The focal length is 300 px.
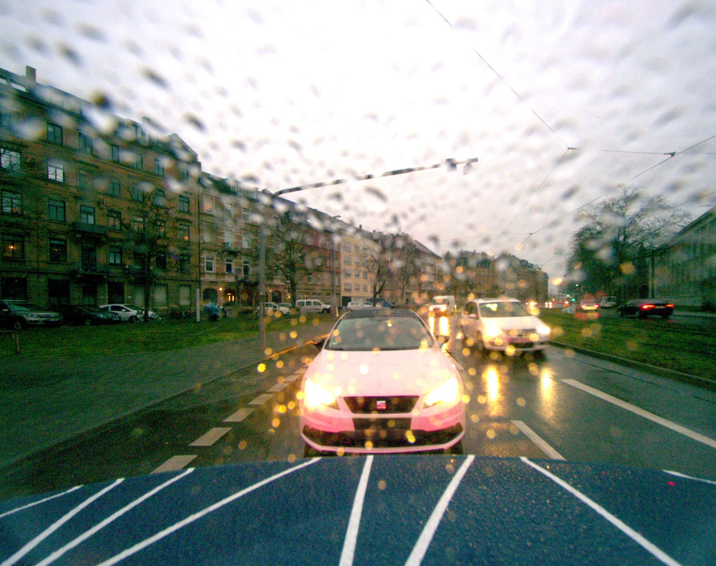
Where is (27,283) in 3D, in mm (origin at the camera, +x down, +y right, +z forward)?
(159, -27375, 26242)

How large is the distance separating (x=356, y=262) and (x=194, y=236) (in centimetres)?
3253

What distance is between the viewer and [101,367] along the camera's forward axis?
25.5 feet

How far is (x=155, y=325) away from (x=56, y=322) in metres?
4.54

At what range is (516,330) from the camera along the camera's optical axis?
8.18 meters

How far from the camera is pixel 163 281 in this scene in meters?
34.2

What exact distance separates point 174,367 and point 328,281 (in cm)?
4824

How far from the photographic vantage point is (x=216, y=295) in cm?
3925

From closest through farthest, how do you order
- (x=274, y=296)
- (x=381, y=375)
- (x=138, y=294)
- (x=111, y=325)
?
(x=381, y=375), (x=111, y=325), (x=138, y=294), (x=274, y=296)

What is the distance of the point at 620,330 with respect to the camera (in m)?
13.1

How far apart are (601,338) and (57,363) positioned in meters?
17.3

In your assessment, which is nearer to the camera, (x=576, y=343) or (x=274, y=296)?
(x=576, y=343)

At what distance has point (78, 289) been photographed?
28573mm

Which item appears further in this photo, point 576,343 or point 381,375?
point 576,343

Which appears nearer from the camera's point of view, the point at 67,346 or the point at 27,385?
the point at 27,385

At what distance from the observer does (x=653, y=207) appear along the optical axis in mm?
36778

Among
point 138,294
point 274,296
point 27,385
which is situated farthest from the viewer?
point 274,296

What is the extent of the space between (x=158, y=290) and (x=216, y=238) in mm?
9269

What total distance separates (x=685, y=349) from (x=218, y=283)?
41.2 m

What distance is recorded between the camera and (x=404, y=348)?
4.62m

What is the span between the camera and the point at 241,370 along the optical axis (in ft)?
25.9

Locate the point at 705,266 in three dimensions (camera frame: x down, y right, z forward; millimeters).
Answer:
(-2301, 48436, 39527)

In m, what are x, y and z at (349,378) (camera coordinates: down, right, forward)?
(1.03, -0.08, 3.15)
